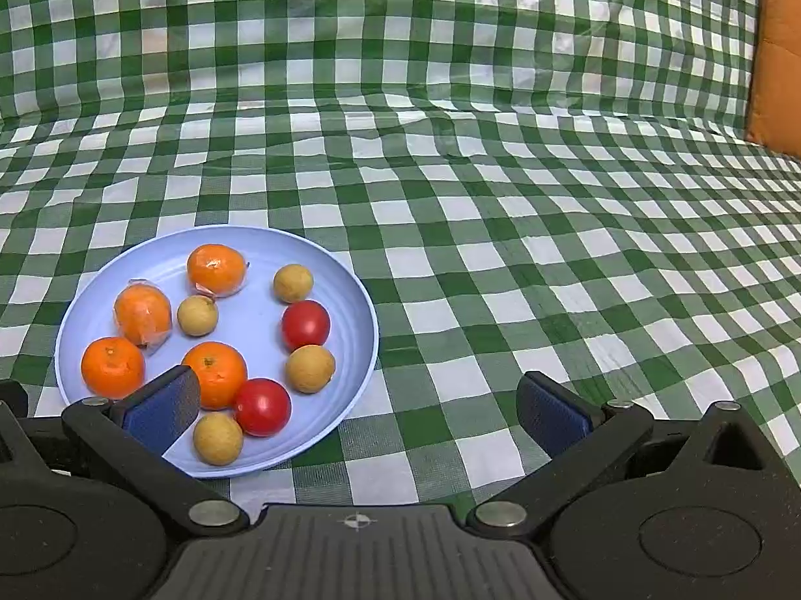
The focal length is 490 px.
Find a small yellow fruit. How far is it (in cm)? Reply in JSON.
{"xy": [310, 366], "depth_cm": 26.2}
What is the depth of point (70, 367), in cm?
24.9
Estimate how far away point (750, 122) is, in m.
0.689
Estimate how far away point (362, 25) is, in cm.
56.2
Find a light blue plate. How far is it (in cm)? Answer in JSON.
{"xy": [249, 316], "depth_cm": 31.5}
